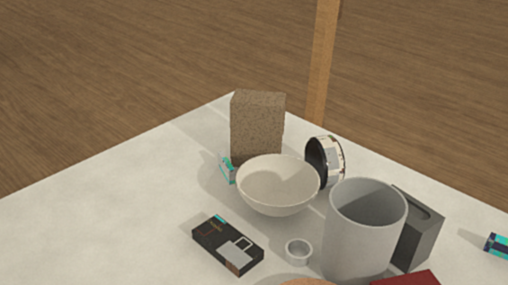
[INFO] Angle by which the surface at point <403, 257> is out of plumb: 0°
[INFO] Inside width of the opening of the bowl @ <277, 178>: 11.9cm
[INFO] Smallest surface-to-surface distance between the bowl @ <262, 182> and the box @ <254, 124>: 1.9cm
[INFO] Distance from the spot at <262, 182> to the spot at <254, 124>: 9.2cm
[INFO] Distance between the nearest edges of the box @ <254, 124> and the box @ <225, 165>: 0.9cm
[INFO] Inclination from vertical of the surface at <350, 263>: 2°
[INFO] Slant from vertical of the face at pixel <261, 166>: 25°
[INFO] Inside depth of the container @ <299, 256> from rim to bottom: 1.3cm
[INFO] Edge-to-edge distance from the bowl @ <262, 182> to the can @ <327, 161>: 0.9cm
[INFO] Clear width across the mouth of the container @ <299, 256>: 3.0cm
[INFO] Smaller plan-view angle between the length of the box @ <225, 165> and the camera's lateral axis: 67°
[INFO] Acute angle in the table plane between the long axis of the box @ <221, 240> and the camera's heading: 46°
